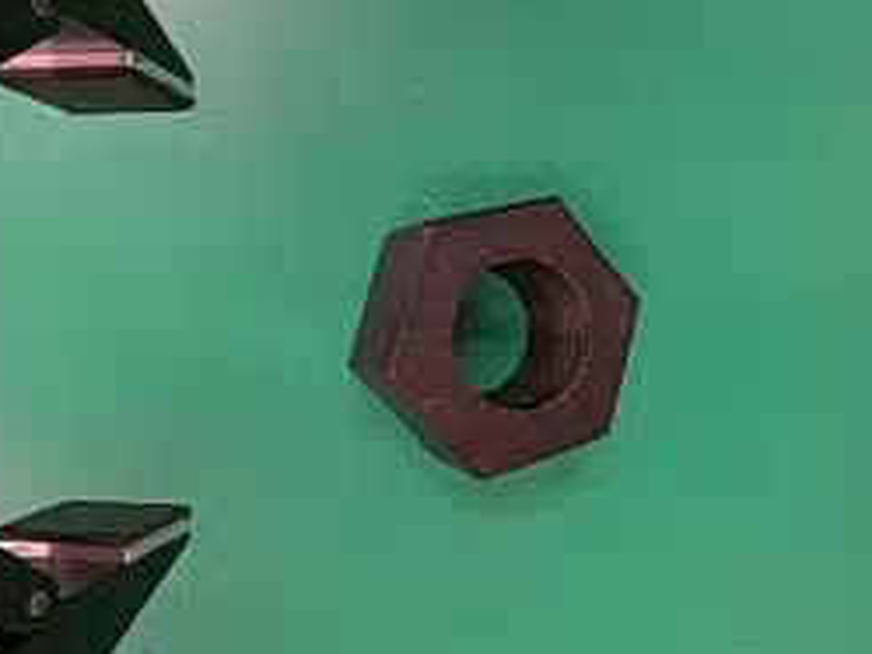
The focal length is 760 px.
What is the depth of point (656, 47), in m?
0.335
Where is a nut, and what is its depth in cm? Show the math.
Position in the image: (569, 232)
Edges: (456, 218), (537, 460)
Size in the image = √((537 − 456)² + (460 − 218)²) = 255 px
Real size ≈ 8.5 cm
Depth = focal length × real size ÷ size in the image = 760 × 8.5 ÷ 255 = 25.3 cm
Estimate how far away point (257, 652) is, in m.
0.269
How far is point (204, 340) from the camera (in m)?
0.262
